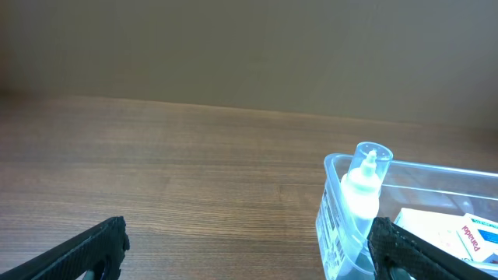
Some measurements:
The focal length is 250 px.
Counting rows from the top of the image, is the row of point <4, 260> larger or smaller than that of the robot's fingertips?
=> larger
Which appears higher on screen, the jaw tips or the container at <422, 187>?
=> the container at <422, 187>
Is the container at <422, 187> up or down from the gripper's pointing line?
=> down
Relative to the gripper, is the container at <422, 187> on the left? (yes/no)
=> no
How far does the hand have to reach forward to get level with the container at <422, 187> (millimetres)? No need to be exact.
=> 177
